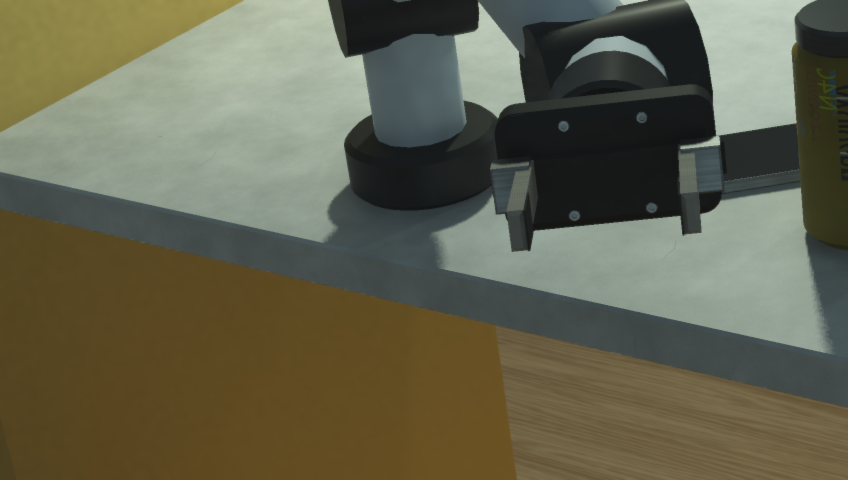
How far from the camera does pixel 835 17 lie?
117.0 centimetres

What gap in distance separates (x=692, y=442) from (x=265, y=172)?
1209mm

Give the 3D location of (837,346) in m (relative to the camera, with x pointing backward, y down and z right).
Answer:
(-1.119, 0.055, 0.212)

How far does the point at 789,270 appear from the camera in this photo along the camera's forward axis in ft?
3.933

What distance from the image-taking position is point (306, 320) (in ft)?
6.083

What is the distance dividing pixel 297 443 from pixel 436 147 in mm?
603

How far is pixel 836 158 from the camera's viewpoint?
3.874 ft

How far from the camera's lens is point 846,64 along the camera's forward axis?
1.156m

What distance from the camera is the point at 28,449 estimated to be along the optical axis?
1.618 m

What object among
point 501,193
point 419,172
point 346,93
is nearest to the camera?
point 501,193

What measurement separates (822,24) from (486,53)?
42.3cm

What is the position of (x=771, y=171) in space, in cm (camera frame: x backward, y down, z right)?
(-129.5, -4.1, 20.6)

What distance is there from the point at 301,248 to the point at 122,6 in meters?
0.377

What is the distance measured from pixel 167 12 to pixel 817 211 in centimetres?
63.1

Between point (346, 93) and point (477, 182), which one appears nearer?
point (477, 182)

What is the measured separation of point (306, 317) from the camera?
1.853 metres

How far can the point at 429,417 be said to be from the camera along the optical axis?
2.023 m

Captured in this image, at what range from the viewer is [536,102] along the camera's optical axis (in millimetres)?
972

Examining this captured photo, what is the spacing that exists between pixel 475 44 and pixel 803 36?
436mm

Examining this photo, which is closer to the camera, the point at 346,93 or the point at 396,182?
the point at 396,182

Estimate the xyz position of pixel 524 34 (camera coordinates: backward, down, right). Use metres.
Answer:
(-1.108, -0.104, 0.051)

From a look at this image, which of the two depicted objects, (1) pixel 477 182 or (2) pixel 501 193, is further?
(1) pixel 477 182

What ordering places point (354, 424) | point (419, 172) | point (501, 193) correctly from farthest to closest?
point (354, 424) → point (419, 172) → point (501, 193)
